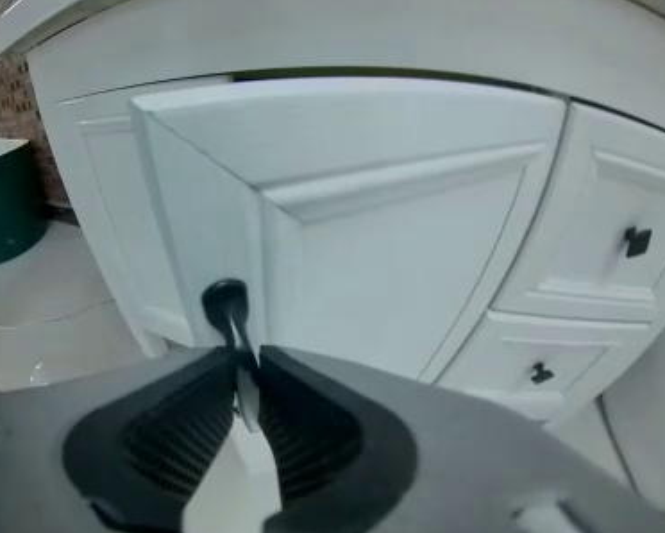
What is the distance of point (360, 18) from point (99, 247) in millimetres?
524

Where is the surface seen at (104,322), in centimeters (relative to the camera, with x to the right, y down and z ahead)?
(-70.3, 21.9, 67.2)

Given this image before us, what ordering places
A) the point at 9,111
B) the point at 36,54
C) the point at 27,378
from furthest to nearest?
the point at 9,111 → the point at 27,378 → the point at 36,54

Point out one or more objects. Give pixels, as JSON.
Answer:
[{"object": "door", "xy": [388, 226]}]

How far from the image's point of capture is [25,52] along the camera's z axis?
0.137 m

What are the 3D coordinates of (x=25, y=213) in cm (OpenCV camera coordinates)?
(-141.3, -18.0, 72.8)

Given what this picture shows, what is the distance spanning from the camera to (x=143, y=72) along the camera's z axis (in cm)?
18.0

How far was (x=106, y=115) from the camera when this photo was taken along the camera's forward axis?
0.694ft

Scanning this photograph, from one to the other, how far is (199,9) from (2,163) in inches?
51.44

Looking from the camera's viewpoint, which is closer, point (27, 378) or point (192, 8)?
point (192, 8)

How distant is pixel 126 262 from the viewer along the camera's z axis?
0.382 m

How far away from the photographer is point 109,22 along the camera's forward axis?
0.458ft

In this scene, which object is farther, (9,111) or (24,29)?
(9,111)

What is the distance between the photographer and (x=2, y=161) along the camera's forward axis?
1.705 feet

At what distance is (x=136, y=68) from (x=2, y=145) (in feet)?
5.335

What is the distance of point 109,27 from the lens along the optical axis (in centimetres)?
14.3

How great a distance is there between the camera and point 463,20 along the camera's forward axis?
14.6cm

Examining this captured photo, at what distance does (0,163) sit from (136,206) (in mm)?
1131
